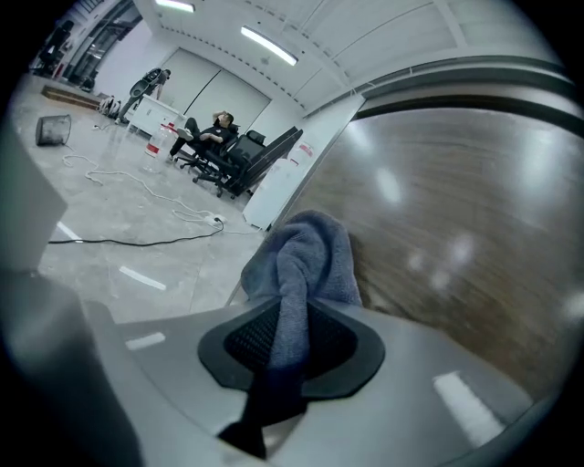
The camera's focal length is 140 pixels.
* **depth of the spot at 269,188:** 137.8 cm
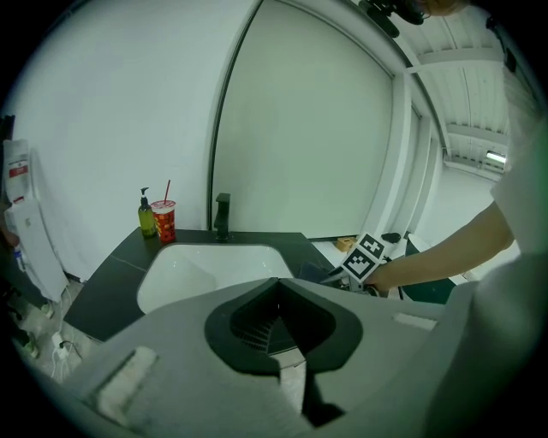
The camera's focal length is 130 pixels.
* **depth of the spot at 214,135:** 57.6 cm
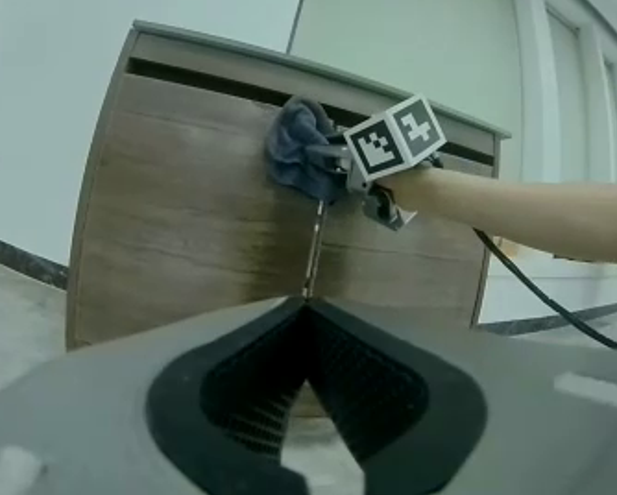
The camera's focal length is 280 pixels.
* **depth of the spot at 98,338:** 40.2 cm
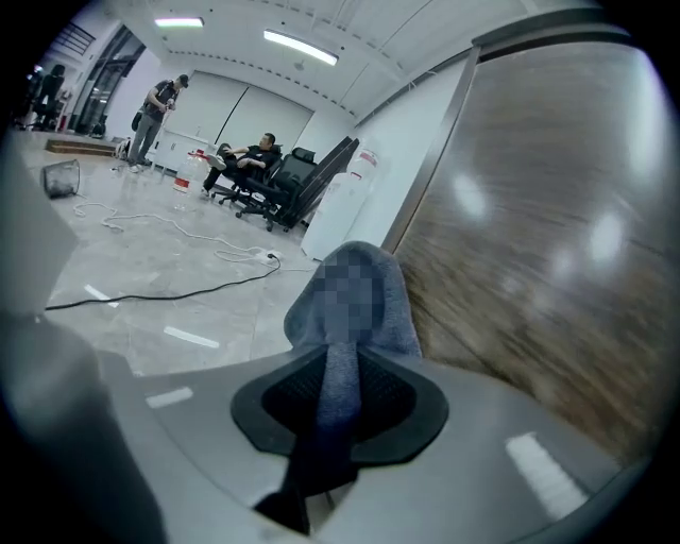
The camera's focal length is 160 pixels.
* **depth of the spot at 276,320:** 54.2 cm
